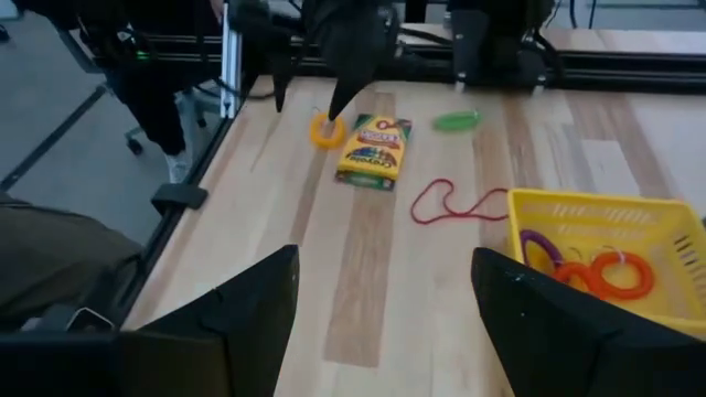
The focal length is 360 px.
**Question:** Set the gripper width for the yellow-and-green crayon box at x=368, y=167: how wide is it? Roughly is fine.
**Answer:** 7 centimeters

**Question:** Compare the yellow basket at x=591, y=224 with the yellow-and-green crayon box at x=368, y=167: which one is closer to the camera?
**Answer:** The yellow basket

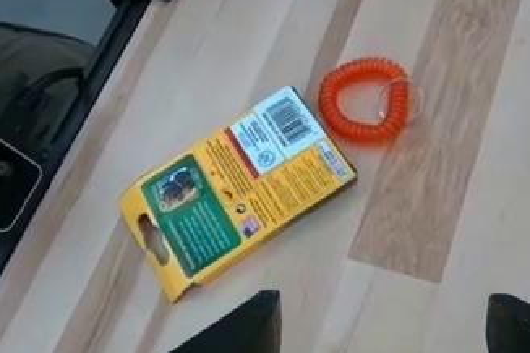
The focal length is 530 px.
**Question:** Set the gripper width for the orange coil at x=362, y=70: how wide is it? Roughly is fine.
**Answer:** 5 centimeters

